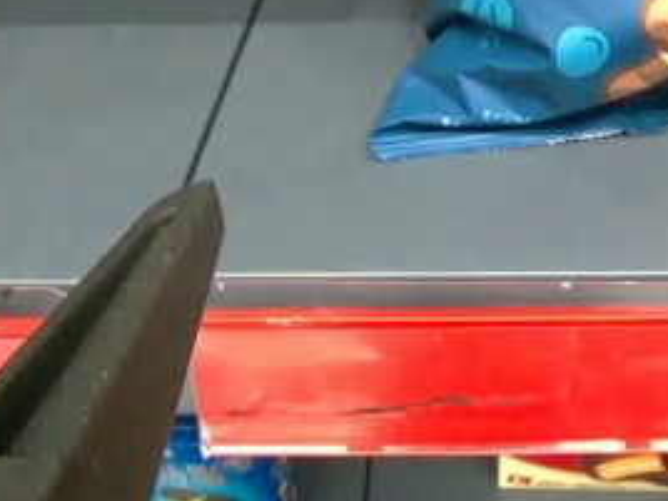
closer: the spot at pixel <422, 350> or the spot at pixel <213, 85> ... spot at pixel <422, 350>
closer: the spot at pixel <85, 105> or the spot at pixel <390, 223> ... spot at pixel <390, 223>
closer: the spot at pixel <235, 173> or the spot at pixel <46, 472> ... spot at pixel <46, 472>
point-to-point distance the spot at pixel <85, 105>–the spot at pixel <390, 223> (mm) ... 119
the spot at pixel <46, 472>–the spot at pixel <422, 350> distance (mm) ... 136
